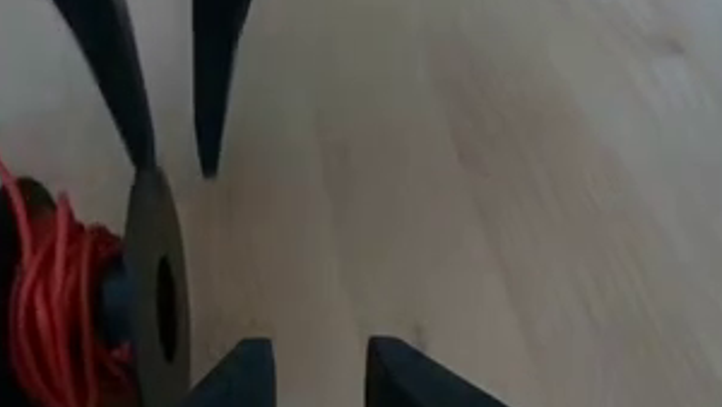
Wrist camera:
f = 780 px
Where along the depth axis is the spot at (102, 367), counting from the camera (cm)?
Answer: 17.1
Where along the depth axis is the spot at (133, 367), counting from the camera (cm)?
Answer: 16.8
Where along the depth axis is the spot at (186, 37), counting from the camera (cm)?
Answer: 29.6
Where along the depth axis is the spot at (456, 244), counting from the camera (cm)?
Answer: 23.3
